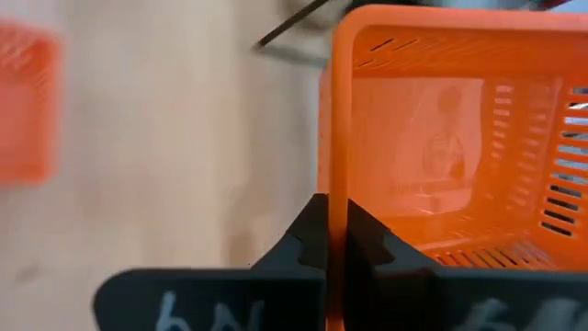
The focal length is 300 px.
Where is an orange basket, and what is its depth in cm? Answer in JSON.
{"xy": [29, 55], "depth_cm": 22.6}
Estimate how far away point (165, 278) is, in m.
0.034
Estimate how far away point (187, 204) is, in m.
0.329
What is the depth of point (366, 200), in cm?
18.4
